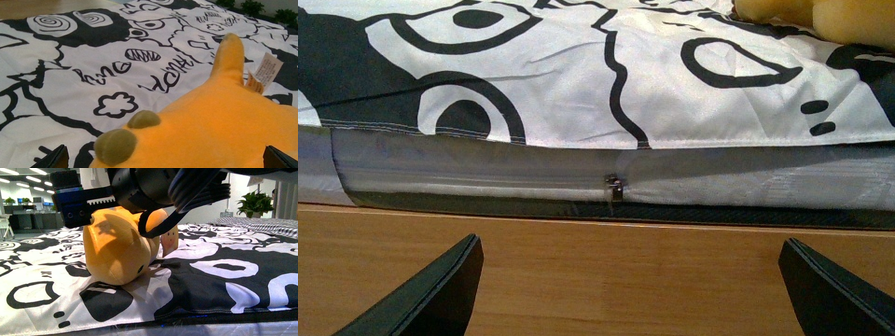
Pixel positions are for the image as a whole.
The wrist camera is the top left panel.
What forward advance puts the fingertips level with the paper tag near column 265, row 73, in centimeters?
Around 13.6cm to go.
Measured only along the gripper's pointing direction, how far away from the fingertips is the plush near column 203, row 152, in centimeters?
Roughly 2.6cm ahead of the tips.
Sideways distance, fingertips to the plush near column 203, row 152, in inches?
For the plush near column 203, row 152: 1.0in right.
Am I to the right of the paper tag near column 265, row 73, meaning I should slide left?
nope
